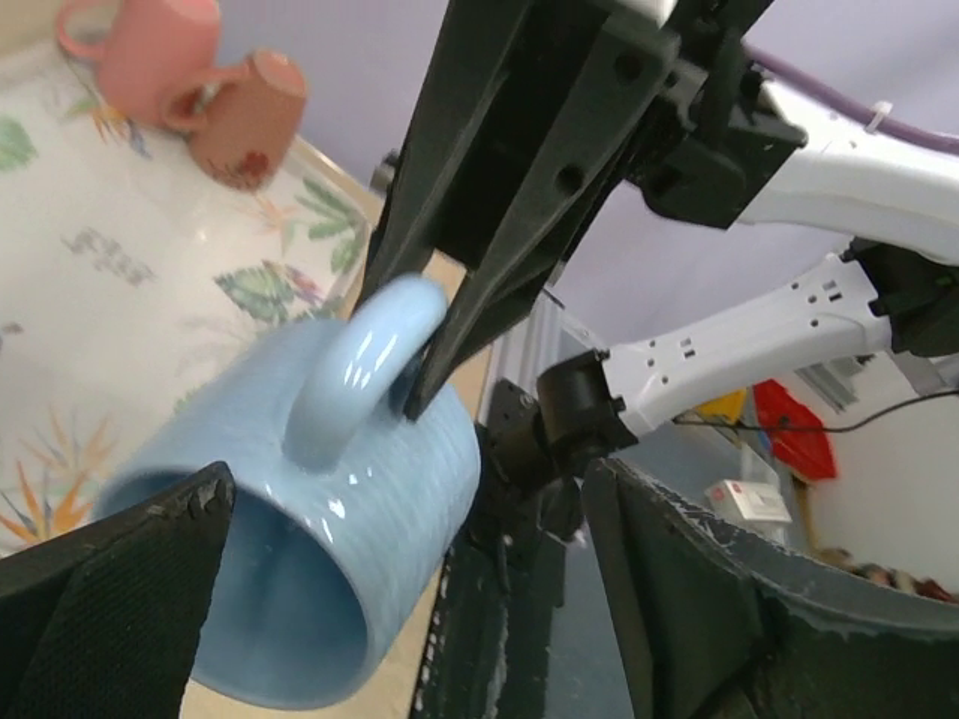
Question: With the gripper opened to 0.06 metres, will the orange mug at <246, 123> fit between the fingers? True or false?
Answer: false

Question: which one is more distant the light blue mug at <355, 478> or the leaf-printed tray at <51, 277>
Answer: the leaf-printed tray

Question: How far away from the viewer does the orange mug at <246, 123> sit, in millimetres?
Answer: 536 millimetres

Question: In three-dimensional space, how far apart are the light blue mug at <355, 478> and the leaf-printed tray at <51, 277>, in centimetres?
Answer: 37.0 centimetres

